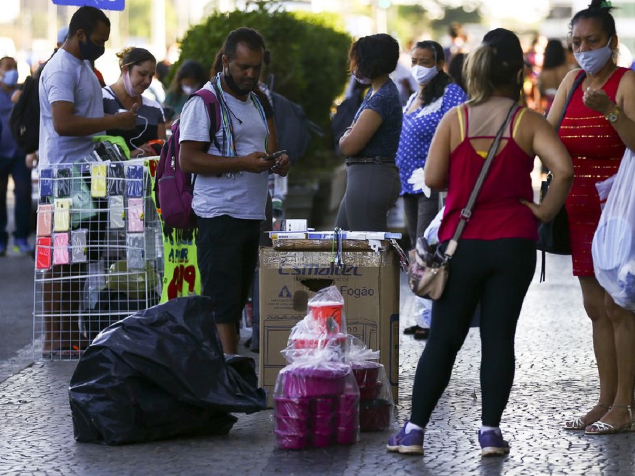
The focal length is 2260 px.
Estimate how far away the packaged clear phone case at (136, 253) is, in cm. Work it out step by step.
Opposite edges: (135, 233), (135, 269)
Physical size ≈ 21.9 cm
Size in pixels = 269 - 233 = 36 px
Distance = focal length * physical size / size in pixels = 2260 * 21.9 / 36 = 1374.8 cm
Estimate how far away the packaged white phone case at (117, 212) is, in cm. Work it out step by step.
Opposite edges: (116, 195), (117, 228)
Physical size ≈ 19.9 cm
Size in pixels = sqrt((117 - 116)^2 + (228 - 195)^2) = 33 px
Distance = focal length * physical size / size in pixels = 2260 * 19.9 / 33 = 1362.8 cm
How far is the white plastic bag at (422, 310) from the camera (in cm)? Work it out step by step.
Opposite edges: (424, 298), (421, 328)
Physical size ≈ 19.7 cm
Size in pixels = sqrt((424 - 421)^2 + (328 - 298)^2) = 30 px
Distance = focal length * physical size / size in pixels = 2260 * 19.7 / 30 = 1484.1 cm
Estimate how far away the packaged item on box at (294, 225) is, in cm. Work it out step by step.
Opposite edges: (282, 225), (307, 225)
Physical size ≈ 12.4 cm
Size in pixels = 307 - 282 = 25 px
Distance = focal length * physical size / size in pixels = 2260 * 12.4 / 25 = 1121.0 cm
